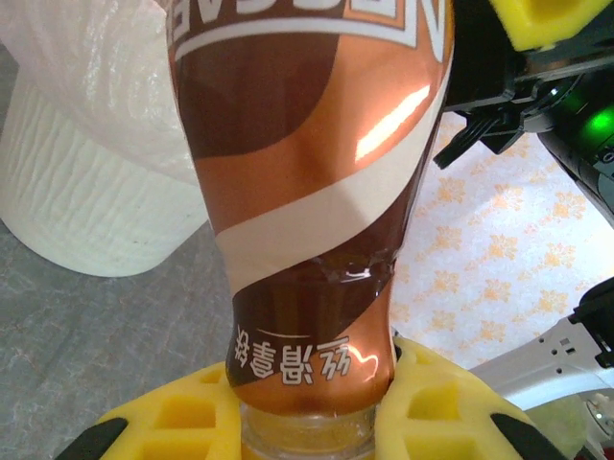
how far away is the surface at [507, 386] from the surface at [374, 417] Approximately 0.415 m.
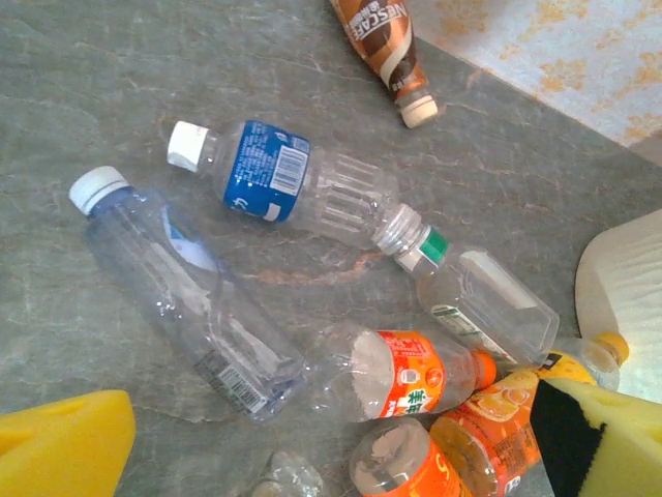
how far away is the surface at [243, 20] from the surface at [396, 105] Approximately 0.161 m.
